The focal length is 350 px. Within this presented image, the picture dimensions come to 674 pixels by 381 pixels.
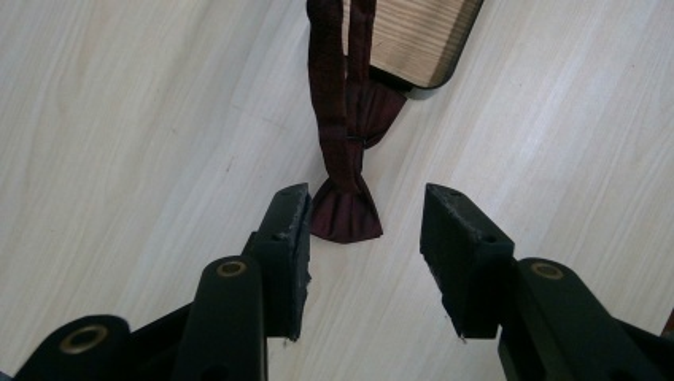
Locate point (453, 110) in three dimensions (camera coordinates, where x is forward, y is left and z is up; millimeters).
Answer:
(259, -88, 61)

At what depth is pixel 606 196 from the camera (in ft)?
0.835

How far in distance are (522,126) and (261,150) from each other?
0.197 metres

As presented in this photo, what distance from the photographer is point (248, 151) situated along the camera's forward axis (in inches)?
10.41

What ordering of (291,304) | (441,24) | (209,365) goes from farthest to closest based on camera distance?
(441,24), (291,304), (209,365)

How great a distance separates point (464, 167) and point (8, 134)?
0.359 m

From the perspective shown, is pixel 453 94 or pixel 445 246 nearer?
pixel 445 246

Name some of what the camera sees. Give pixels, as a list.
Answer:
- dark maroon bow tie (345, 215)

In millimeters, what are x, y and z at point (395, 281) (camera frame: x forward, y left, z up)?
(260, -43, -69)

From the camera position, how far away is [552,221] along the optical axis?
25.6 cm

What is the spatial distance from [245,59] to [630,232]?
12.48 inches

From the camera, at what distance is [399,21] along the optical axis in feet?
0.834

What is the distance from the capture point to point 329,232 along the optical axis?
0.811ft

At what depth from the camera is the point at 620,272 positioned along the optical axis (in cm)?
25.4

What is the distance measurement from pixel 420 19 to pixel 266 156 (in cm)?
15.3

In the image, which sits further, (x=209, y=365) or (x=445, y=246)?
(x=445, y=246)

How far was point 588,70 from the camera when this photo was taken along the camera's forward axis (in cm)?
25.6

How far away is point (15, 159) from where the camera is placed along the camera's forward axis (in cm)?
27.3
